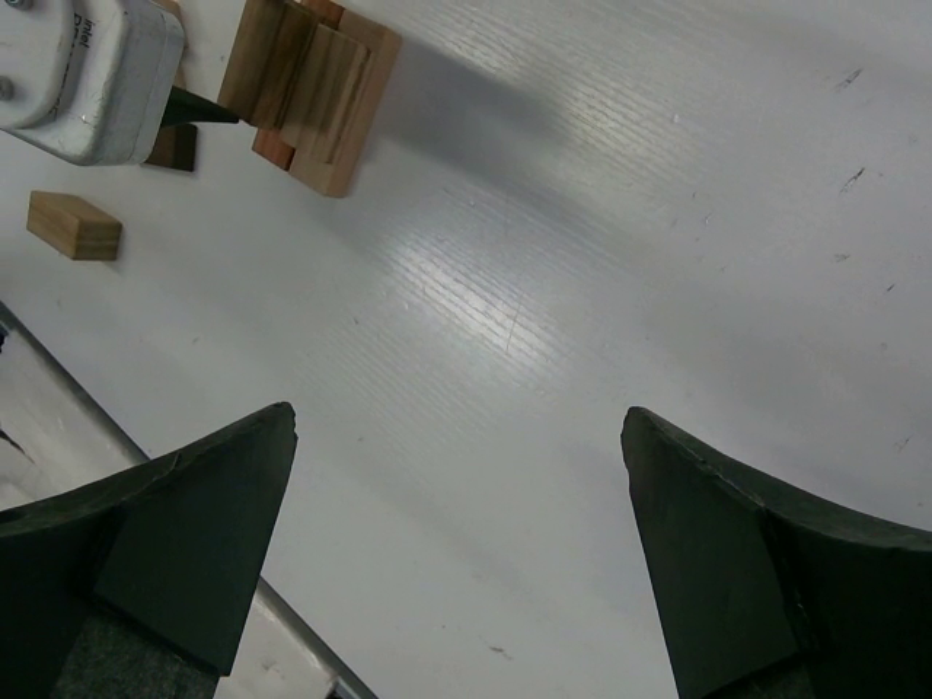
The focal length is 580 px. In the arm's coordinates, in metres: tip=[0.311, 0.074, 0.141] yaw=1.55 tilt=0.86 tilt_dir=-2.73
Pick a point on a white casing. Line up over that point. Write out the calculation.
White casing: at (86, 66)
Going straight down, the gripper lands at: (593, 358)
Offset right in the image ≈ -0.075 m
Offset up in the image ≈ 0.086 m
Image right, in the arm's axes = (cos(yaw), sin(yaw)) = (cos(1.55), sin(1.55)) = (0.021, 1.000)
Image up, in the arm's axes = (-sin(yaw), cos(yaw)) = (-1.000, 0.021)
Move = offset right × image right + offset up × image up = -0.075 × (0.021, 1.000) + 0.086 × (-1.000, 0.021) = (-0.088, -0.073) m
Target = tip + move = (0.311, 0.074) + (-0.088, -0.073) = (0.223, 0.001) m
Length of the move = √((-0.088)² + (-0.073)²) = 0.114 m
Lined up to begin with (within 0.02 m)? 0.114 ≥ 0.02, so no
